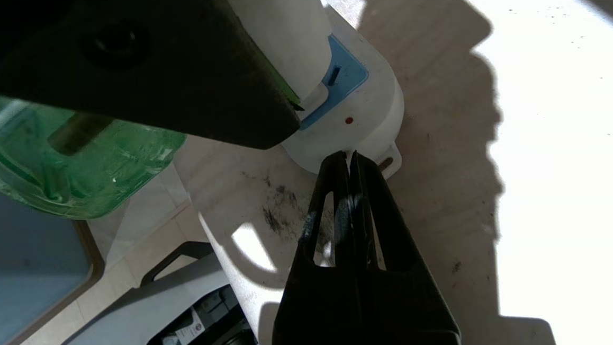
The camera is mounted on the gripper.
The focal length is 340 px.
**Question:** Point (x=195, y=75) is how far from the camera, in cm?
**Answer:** 6.4 centimeters.

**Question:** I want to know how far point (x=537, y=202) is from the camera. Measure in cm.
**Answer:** 13.2 centimeters.

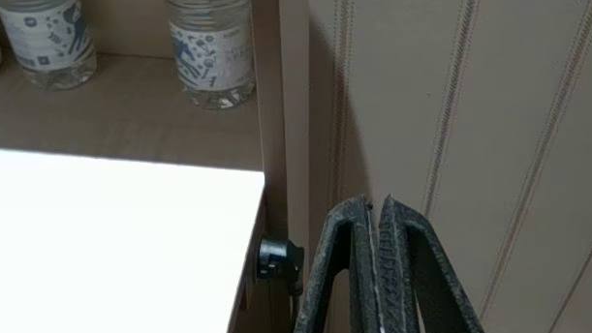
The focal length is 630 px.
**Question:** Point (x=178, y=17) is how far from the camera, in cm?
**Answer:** 52.0 centimeters.

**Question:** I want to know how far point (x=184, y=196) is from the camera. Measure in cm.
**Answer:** 48.5 centimeters.

